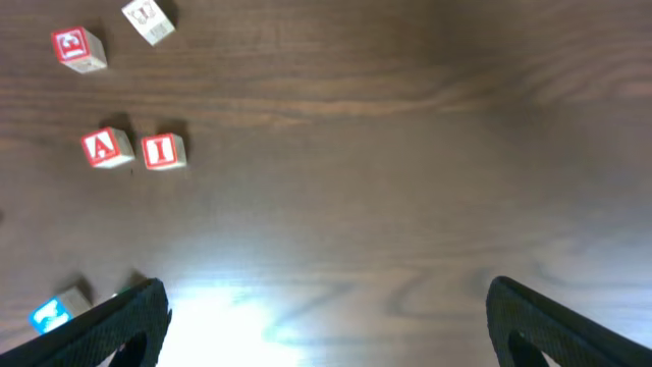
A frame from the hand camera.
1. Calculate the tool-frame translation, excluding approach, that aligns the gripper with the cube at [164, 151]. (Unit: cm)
15.5 to the left, 3.4 down
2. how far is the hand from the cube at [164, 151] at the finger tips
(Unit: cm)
27.9
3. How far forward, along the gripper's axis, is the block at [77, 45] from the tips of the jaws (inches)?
10.5
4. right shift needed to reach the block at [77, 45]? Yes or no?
no
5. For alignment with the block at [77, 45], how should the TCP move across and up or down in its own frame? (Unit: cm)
23.7 to the left, 6.0 up
